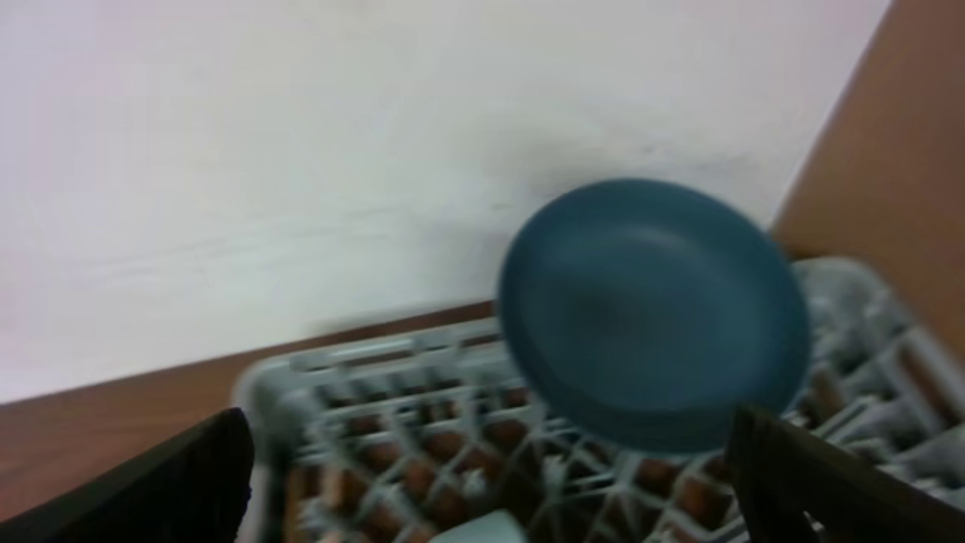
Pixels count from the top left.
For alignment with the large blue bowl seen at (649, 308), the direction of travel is right.
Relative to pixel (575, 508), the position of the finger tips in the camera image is higher.
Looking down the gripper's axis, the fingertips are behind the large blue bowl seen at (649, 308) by 24.4 centimetres.
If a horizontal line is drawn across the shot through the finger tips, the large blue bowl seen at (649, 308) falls above it.
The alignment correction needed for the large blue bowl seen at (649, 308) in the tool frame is 12.4 centimetres to the right and 10.4 centimetres down.
